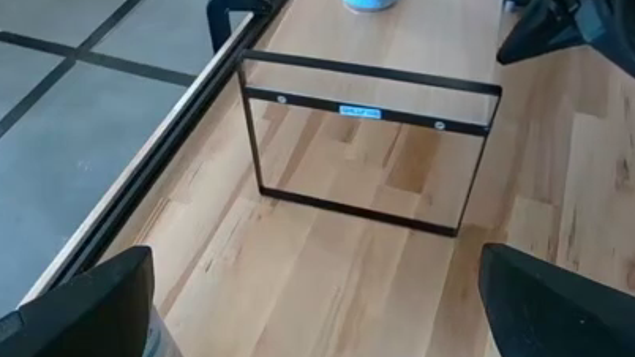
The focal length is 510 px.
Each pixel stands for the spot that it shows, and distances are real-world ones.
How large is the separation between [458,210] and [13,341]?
49.2cm

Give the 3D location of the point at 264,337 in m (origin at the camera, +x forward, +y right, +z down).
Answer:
(0.438, -0.046, 0.137)

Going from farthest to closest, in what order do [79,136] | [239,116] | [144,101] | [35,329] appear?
1. [144,101]
2. [79,136]
3. [239,116]
4. [35,329]

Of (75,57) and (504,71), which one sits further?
(75,57)

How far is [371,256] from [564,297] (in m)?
0.410

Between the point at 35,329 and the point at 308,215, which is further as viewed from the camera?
the point at 308,215

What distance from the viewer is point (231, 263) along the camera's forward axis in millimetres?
486

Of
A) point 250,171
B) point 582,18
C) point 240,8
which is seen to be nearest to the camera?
point 582,18

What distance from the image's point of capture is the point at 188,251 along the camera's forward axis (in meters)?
0.494

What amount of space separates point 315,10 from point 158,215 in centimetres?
26.1

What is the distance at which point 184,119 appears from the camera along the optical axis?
0.599 m

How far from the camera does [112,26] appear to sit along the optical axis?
90.66 inches

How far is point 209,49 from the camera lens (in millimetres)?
2155

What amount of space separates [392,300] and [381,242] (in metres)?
0.062

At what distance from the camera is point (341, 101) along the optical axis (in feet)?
1.337

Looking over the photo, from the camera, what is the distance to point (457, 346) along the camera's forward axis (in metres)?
0.433

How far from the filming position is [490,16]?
480mm

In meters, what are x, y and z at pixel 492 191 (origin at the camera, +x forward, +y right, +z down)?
(0.536, 0.176, 0.014)

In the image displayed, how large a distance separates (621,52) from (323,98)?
20.2cm

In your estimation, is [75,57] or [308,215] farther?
[75,57]

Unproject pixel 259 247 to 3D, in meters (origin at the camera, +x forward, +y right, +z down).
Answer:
(0.498, -0.057, 0.067)

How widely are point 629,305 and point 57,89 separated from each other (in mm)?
2271

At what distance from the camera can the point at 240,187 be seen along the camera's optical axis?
0.546 metres
